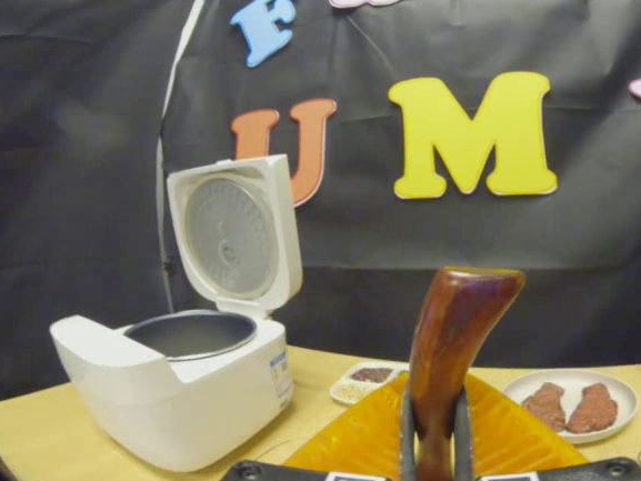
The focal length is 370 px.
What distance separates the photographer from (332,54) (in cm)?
77.3

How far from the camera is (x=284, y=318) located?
32.86 inches

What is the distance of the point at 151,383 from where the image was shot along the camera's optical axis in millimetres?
280

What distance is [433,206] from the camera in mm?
714

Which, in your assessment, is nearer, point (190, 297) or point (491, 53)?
point (491, 53)

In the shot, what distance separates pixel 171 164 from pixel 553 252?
0.959 m

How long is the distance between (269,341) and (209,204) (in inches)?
9.30

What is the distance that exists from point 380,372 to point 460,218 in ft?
1.254

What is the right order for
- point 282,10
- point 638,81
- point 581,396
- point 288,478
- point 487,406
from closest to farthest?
point 288,478, point 487,406, point 581,396, point 638,81, point 282,10

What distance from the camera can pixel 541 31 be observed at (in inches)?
22.61

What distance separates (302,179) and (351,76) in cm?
30.1

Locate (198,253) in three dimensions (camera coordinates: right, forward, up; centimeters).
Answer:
(-20.0, 55.5, -2.4)

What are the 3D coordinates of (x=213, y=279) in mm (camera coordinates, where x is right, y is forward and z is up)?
(-174, 552, -68)

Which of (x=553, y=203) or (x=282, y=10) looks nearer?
(x=553, y=203)

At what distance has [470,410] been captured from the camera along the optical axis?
0.099m

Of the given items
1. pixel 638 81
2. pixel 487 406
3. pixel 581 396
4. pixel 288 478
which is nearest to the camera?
pixel 288 478

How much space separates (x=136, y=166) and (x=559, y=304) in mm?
1108

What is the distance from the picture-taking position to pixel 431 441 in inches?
4.04

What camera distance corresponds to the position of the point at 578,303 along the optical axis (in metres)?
0.557

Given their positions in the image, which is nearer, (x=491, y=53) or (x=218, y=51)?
(x=491, y=53)

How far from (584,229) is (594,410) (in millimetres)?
409

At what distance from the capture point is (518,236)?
2.047 ft

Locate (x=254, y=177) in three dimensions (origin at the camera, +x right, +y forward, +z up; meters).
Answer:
(-0.088, 0.452, 0.090)
